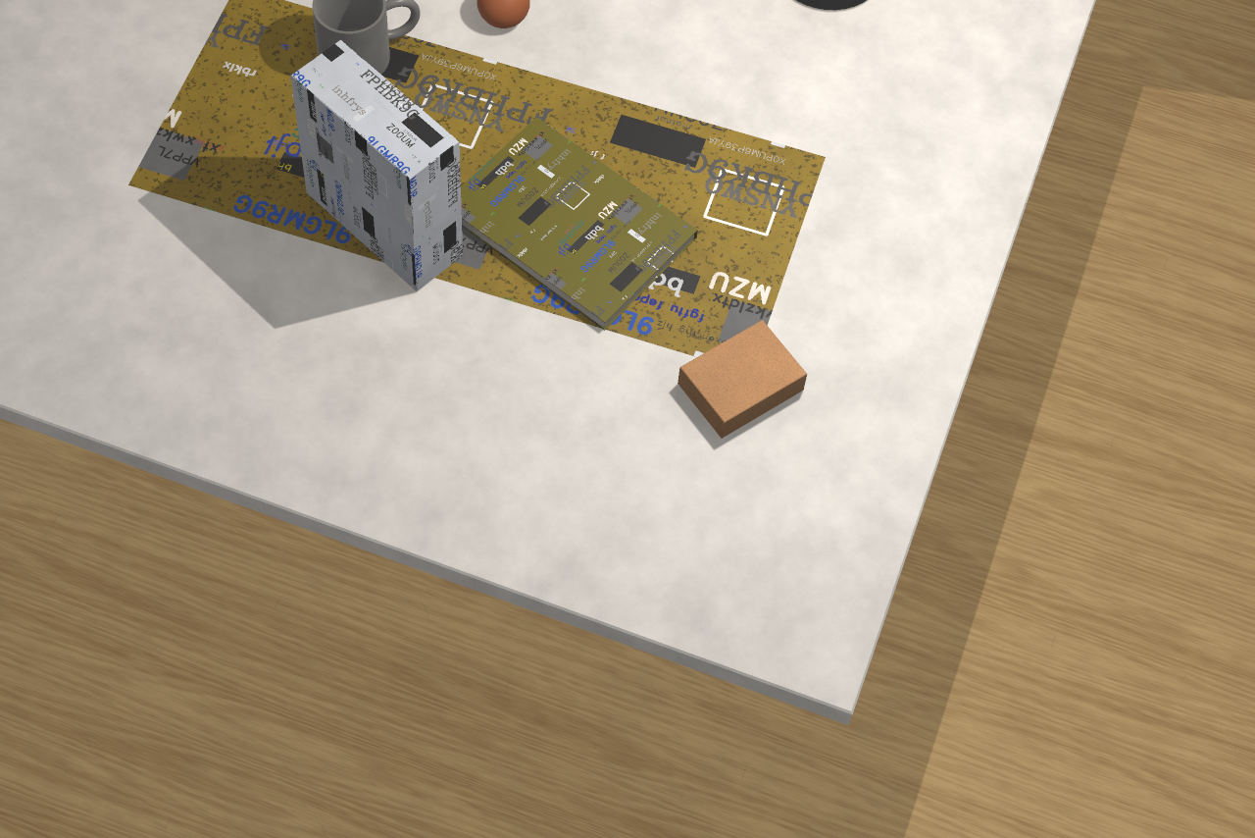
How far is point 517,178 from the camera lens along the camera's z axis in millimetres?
2216

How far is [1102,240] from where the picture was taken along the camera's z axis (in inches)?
125.38

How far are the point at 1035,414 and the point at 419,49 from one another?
3.736 feet

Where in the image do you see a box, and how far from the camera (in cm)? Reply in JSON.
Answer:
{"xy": [741, 379], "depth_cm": 209.2}

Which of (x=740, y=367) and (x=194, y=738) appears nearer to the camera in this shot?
(x=740, y=367)

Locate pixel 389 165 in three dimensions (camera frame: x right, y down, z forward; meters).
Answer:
(-0.219, -0.234, 2.008)

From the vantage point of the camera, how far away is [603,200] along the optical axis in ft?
7.243

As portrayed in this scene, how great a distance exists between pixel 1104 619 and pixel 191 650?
1.196 m

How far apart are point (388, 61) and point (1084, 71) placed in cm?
142.1

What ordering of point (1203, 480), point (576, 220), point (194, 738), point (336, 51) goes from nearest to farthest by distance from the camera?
point (336, 51), point (576, 220), point (194, 738), point (1203, 480)

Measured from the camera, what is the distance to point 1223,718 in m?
2.823

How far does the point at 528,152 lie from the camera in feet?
7.324

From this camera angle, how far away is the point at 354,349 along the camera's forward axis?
2125mm

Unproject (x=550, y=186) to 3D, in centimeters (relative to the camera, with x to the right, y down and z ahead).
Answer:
(-7.8, -23.6, 221.3)

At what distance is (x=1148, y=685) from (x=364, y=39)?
134.9 centimetres

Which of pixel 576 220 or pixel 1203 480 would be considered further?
pixel 1203 480

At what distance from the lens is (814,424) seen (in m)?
2.109

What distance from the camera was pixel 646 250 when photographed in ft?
7.153
